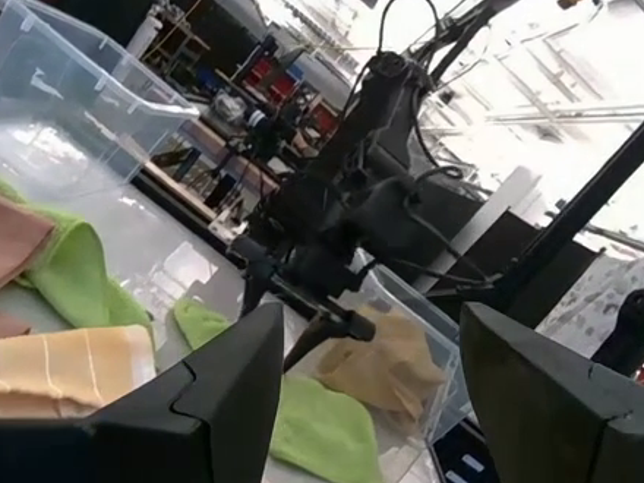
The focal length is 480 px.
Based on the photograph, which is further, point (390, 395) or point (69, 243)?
point (390, 395)

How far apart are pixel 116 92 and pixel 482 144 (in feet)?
14.524

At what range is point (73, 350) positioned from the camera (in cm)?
32.5

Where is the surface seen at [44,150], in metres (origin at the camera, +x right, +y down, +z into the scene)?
(-0.308, -0.102, 0.531)

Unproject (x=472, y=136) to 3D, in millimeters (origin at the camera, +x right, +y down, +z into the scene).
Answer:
(1447, -1008, 4532)

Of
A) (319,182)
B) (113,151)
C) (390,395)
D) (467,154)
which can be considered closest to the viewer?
(113,151)

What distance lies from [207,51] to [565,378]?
4934 mm

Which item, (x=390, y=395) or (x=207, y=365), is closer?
(x=207, y=365)

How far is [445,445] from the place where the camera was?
844mm

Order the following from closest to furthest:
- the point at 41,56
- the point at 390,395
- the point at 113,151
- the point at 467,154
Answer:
the point at 41,56, the point at 113,151, the point at 390,395, the point at 467,154

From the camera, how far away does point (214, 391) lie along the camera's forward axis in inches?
2.56

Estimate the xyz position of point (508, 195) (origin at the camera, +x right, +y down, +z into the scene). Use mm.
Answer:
(1593, -393, 4002)

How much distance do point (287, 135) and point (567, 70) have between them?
9.272 ft

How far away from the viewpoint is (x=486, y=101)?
447.2 cm

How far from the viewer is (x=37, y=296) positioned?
0.384 metres

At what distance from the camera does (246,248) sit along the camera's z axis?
1.657ft

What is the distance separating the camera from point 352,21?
446.8 centimetres

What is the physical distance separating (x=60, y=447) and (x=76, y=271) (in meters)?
0.410

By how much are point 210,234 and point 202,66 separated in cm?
422.9

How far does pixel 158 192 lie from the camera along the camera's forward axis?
0.746 m

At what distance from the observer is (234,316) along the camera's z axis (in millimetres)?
602

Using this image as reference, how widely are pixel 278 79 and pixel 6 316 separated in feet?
11.584

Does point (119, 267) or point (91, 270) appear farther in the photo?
point (119, 267)
